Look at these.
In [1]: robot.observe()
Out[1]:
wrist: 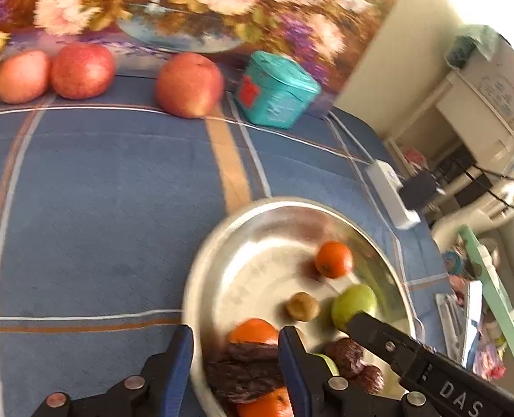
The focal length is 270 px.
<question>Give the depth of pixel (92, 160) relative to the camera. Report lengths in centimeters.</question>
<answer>20.2 cm</answer>
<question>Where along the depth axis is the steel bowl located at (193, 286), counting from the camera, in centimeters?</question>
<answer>15.4 cm</answer>
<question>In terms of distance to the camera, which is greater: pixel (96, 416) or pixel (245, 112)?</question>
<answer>Pixel (245, 112)</answer>
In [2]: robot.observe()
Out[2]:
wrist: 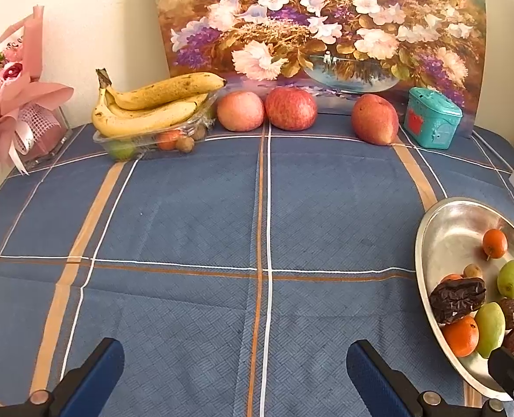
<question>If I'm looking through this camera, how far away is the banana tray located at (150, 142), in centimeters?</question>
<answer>36.9 cm</answer>
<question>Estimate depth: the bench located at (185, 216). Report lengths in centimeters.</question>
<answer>29.8 cm</answer>
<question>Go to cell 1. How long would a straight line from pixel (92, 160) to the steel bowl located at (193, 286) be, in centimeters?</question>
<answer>14.9 cm</answer>
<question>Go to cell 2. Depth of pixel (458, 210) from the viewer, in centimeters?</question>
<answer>25.9 cm</answer>
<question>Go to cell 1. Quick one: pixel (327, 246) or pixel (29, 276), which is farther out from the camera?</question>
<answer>Pixel (327, 246)</answer>
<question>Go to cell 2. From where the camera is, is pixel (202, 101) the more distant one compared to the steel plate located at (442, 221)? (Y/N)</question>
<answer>Y</answer>
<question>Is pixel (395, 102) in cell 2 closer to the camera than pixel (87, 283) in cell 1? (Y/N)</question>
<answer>N</answer>
